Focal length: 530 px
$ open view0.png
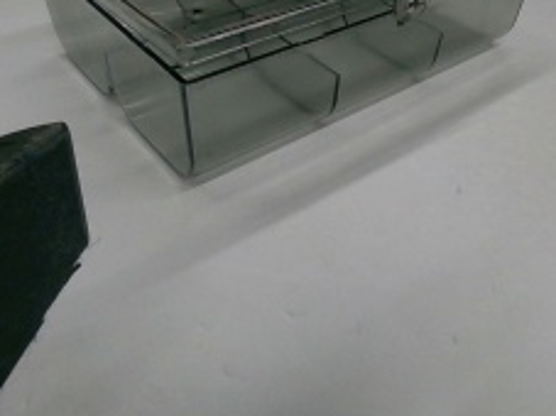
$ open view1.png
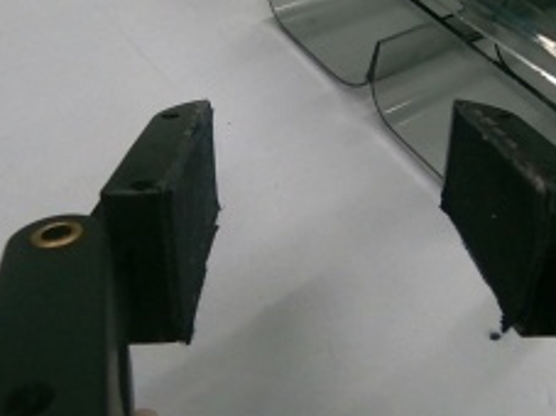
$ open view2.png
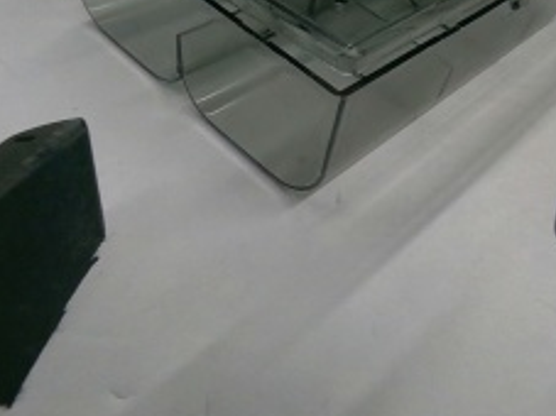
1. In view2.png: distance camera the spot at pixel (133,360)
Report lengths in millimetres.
I'd estimate 123 millimetres.
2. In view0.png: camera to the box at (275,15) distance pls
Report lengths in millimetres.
Somewhere near 163 millimetres.
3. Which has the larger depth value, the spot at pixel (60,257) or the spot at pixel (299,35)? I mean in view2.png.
The spot at pixel (299,35) is farther.
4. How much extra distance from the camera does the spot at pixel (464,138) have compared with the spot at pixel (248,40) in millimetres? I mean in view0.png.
Depth difference is 49 millimetres.
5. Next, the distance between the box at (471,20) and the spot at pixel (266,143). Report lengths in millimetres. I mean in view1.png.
About 65 millimetres, straight-line.
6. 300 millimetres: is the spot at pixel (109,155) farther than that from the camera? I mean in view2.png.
no
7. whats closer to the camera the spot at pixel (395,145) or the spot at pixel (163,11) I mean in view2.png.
The spot at pixel (163,11) is nearer the lens.
